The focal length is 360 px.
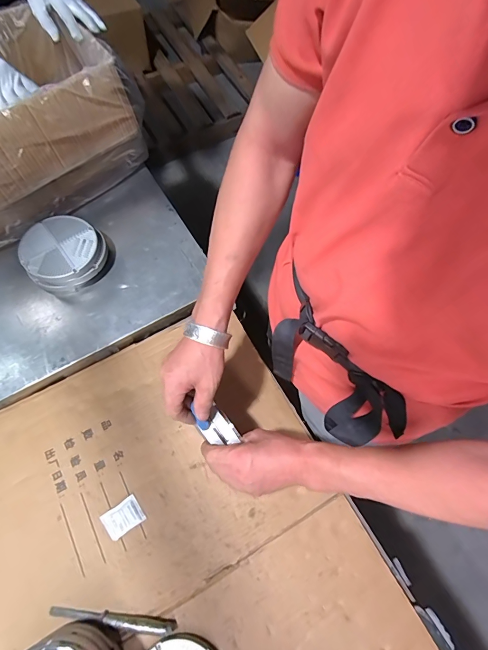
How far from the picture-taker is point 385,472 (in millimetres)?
372

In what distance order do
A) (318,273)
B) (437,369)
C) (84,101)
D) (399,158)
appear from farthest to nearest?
1. (84,101)
2. (318,273)
3. (437,369)
4. (399,158)

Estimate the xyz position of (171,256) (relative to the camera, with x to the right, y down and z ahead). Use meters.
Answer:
(-0.146, -0.137, 0.720)

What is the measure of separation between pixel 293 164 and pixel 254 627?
0.626 metres

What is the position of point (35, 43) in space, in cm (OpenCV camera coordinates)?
(-41.0, -55.3, 70.4)

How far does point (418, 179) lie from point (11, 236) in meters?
0.740

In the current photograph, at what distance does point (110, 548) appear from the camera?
0.542 metres

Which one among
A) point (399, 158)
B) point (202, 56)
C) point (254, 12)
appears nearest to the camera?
point (399, 158)

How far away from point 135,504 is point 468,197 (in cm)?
58.9

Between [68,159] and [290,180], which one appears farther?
[68,159]

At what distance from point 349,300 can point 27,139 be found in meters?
0.612

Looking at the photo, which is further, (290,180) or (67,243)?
(67,243)

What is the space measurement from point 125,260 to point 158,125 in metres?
1.184

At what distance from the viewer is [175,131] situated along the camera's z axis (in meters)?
1.646

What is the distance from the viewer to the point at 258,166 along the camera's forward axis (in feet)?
1.338

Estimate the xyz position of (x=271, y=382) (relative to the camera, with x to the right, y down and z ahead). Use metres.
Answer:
(0.051, 0.106, 0.658)

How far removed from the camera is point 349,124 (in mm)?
254

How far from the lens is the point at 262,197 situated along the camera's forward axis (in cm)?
42.4

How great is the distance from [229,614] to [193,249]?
61.2 cm

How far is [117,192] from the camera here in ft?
2.580

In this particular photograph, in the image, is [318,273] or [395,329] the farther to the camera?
[318,273]

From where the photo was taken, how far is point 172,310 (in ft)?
2.234

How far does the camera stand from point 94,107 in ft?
2.130
